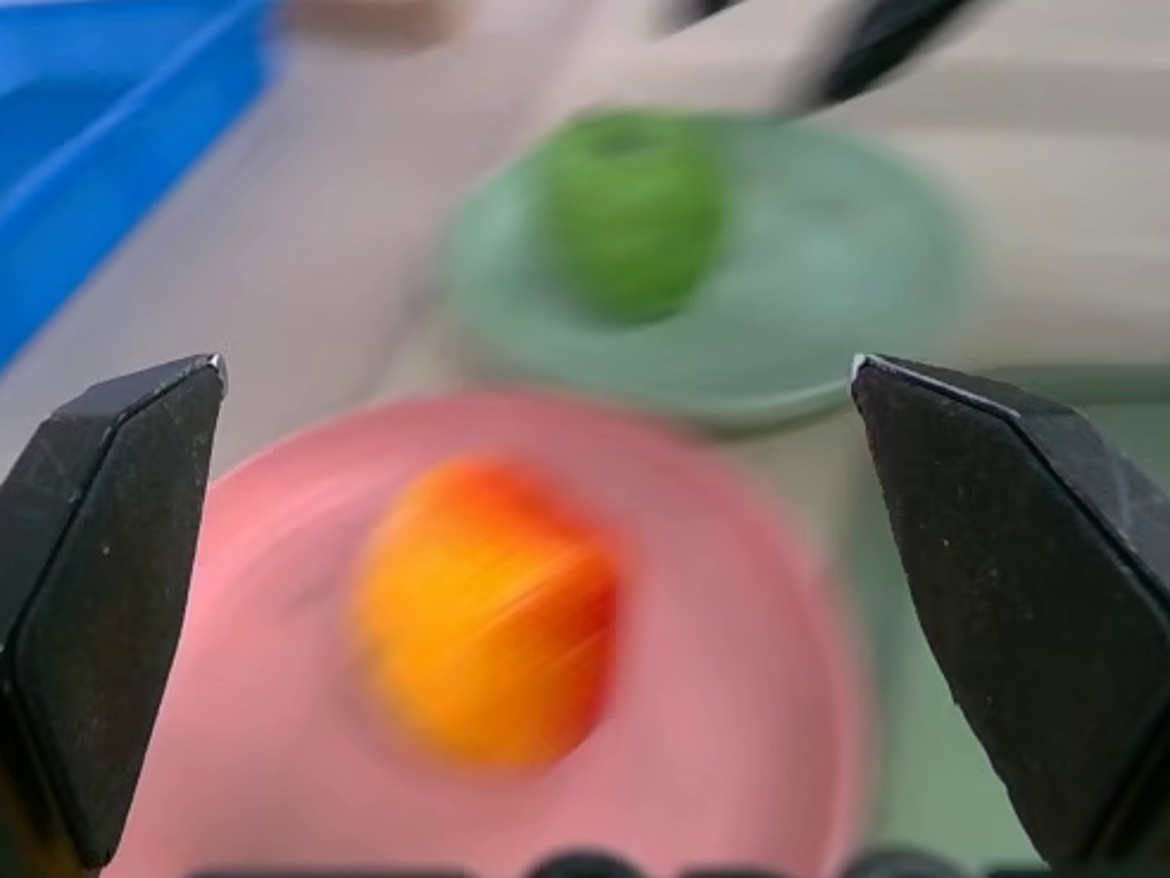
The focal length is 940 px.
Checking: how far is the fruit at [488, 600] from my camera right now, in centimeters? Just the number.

20.1

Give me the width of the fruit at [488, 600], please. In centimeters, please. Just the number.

6.3

